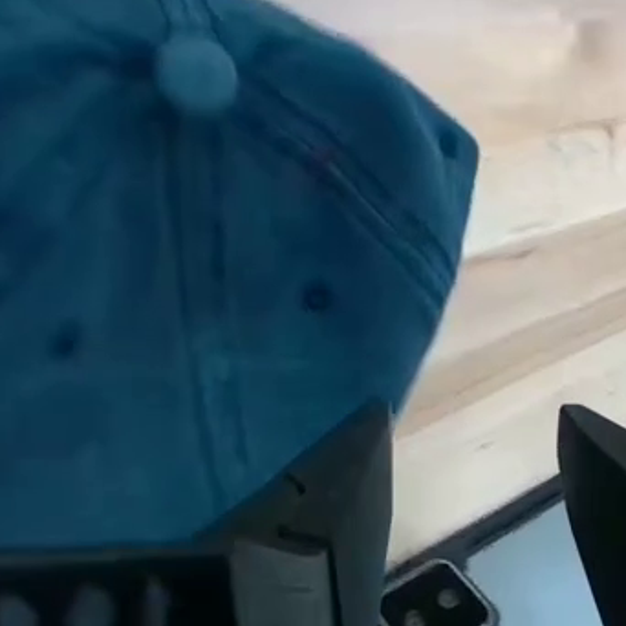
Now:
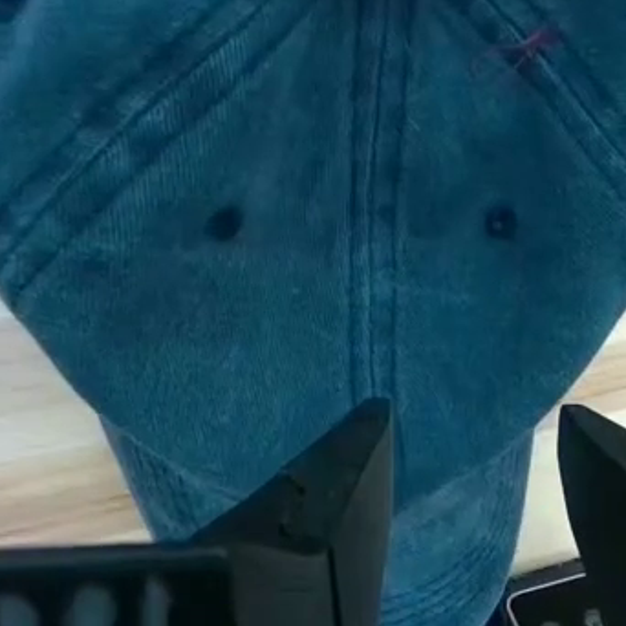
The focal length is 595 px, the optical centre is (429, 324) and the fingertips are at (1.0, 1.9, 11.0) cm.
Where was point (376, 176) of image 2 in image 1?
[202, 276]
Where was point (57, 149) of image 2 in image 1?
out of view
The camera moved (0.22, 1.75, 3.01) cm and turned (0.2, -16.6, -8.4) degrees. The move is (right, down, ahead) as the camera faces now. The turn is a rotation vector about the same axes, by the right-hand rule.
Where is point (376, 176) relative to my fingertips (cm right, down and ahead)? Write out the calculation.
Match in image 1: (202, 276)
Lens distortion: small
Without the rotation = (202, 276) rotated by (-0.2, 16.6, 8.4) degrees = (392, 263)
Parallax in y = 263 - 176 = 87 px
Pixels from centre = 263 - 324 = -61 px
Depth = (focal length * move down - pixels from centre * move ahead) / parallax = (595 * 1.75 - (-61) * 3.01) / 87 = (1041.25 - (-183.61)) / 87 = 1224.86 / 87 = 14.1 cm
Right of the camera = (x - centre x) * depth / focal length = (376 - 429) * 14.1 / 595 = -1.3 cm
Down from the camera = (y - centre y) * depth / focal length = (176 - 324) * 14.1 / 595 = -3.5 cm
Offset = (right, down, depth) - fingertips = (-1.3, -3.5, 14.1) - (1.0, 1.9, 11.0) = (-2.3, -5.4, 3.1) cm
Between the fingers? no
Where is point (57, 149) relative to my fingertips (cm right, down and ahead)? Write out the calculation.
Match in image 1: out of view, so can't triangulate
Depth ≈ 12.1 cm
Right of the camera = (x - centre x) * depth / focal length = (57 - 429) * 12.1 / 595 = -7.6 cm
Down from the camera = (y - centre y) * depth / focal length = (149 - 324) * 12.1 / 595 = -3.6 cm
Offset = (right, down, depth) - fingertips = (-7.6, -3.6, 12.1) - (1.0, 1.9, 11.0) = (-8.6, -5.5, 1.1) cm
Between the fingers? no
